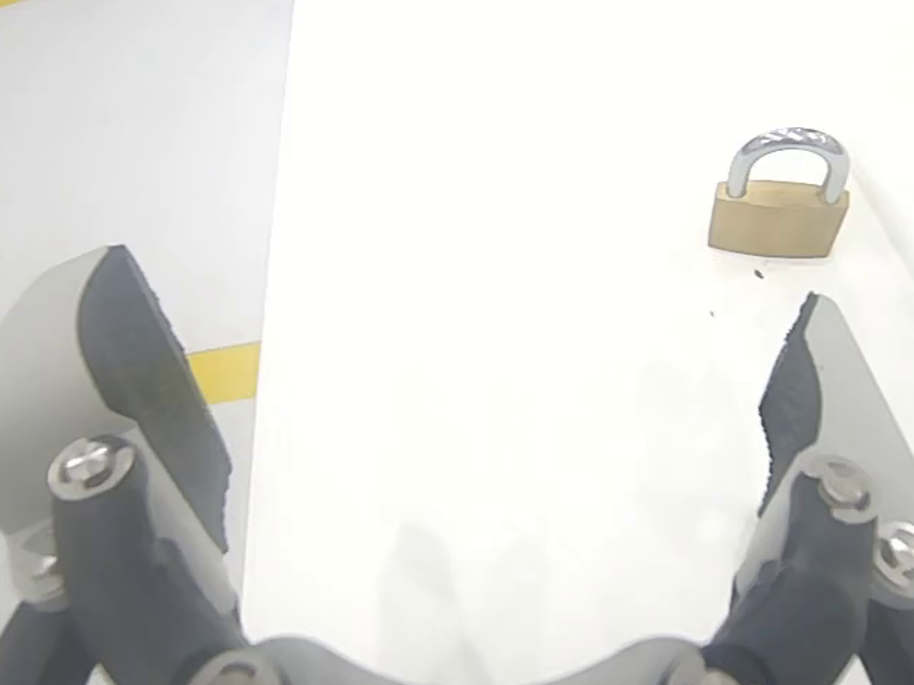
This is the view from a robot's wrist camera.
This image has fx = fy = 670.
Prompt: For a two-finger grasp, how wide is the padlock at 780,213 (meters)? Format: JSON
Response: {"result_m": 0.045}

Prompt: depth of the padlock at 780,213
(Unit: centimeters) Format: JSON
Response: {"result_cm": 23.7}

